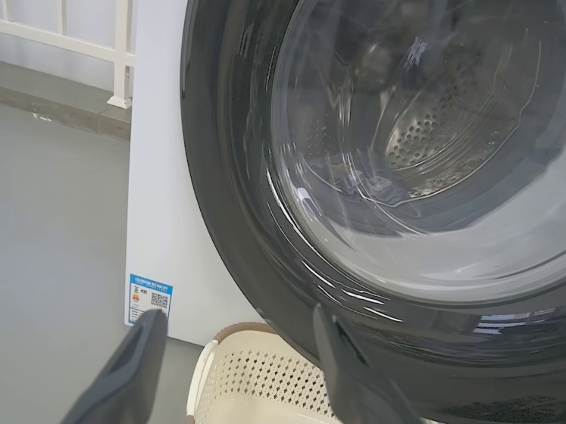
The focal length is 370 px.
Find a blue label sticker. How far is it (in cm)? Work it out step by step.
Location: (148, 291)
Edge pixels: (129, 298), (169, 303)
Apparent size = sqrt((169 - 129)^2 + (303 - 298)^2) = 40 px
Actual size ≈ 6.3 cm
Distance from the camera = focal length * actual size / apparent size = 370 * 6.3 / 40 = 58.3 cm
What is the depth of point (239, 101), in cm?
36.1
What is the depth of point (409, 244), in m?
0.45
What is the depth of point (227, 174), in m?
0.39
